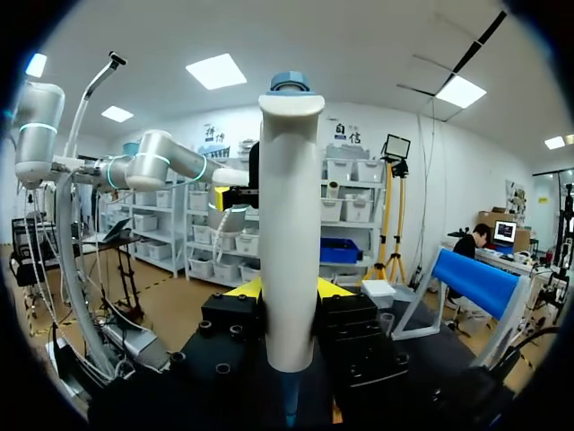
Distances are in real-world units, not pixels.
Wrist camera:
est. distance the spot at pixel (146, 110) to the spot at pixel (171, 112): 0.53 meters.
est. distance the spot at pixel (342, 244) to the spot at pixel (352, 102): 2.00 meters.
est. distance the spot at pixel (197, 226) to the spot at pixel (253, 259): 0.84 meters.
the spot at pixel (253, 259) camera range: 2.37 meters.
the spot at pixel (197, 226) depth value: 2.20 meters.
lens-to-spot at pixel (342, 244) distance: 2.22 meters.
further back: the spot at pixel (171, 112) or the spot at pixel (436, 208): The spot at pixel (171, 112).
